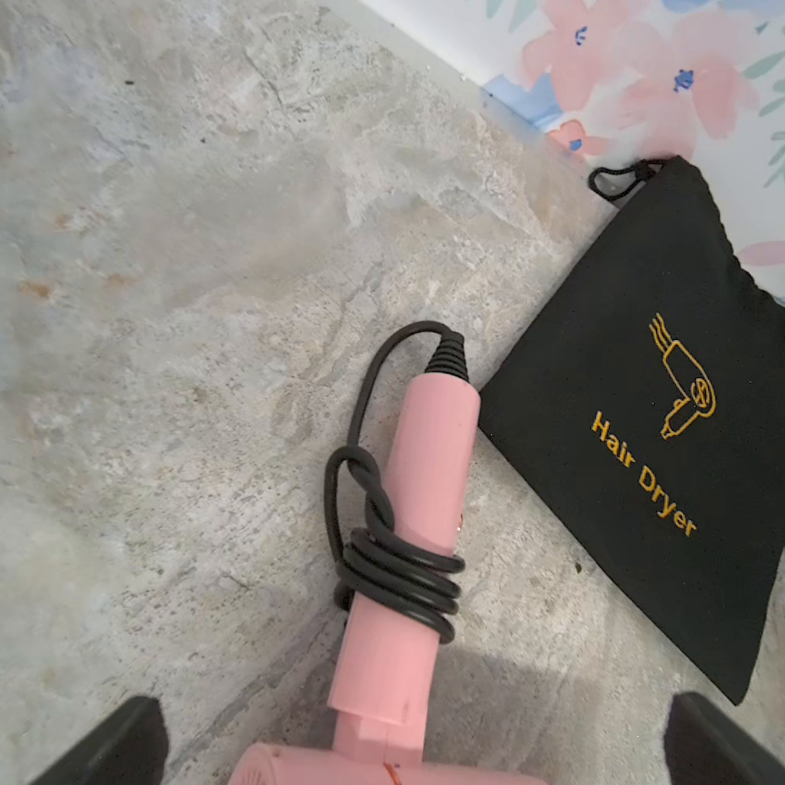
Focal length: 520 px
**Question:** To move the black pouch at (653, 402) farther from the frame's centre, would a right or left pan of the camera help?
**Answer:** Left

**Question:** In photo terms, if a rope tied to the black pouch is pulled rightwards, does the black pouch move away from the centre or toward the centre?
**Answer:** Away from the centre

